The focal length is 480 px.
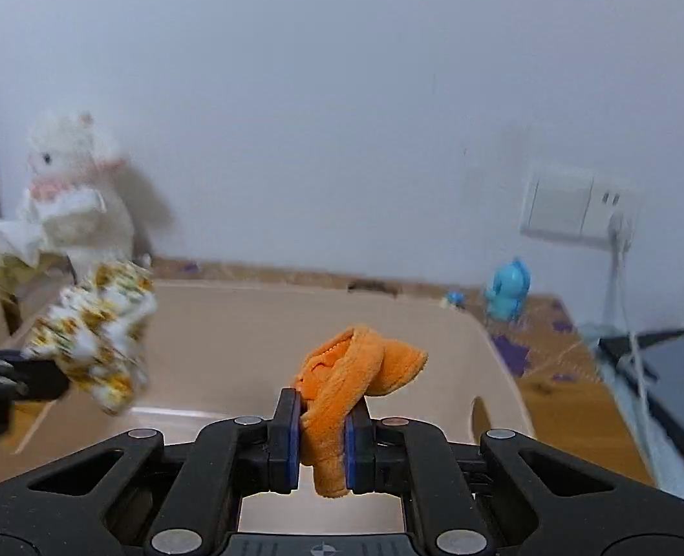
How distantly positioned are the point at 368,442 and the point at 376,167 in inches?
20.74

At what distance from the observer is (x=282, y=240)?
64.6 centimetres

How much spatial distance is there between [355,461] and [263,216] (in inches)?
22.16

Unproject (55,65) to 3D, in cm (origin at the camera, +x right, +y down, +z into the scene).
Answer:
(-39.9, -30.5, 54.7)

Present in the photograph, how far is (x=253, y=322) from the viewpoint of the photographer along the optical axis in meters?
0.350

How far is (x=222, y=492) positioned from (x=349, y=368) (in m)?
0.059

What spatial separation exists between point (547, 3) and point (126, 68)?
0.542 meters

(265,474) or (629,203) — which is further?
(629,203)

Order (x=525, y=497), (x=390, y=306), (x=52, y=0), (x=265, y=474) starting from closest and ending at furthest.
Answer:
(x=525, y=497)
(x=265, y=474)
(x=390, y=306)
(x=52, y=0)

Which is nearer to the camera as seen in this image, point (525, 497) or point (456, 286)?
point (525, 497)

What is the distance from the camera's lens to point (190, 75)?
0.553 m

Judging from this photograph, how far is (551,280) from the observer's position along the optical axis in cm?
64.0

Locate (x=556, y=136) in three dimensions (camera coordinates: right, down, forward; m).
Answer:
(0.274, -0.181, 0.554)

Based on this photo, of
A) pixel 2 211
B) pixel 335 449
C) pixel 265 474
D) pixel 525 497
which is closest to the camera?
pixel 525 497

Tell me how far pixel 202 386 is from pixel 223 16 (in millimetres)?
437

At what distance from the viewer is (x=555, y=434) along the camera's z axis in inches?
15.57

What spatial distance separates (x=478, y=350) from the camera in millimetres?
314

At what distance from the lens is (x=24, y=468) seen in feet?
0.770

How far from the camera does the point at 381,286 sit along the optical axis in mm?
637

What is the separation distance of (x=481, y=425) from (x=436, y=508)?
248mm

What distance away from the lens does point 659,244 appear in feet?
1.973

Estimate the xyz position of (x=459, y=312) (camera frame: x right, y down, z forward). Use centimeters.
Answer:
(8.3, 2.4, 33.2)
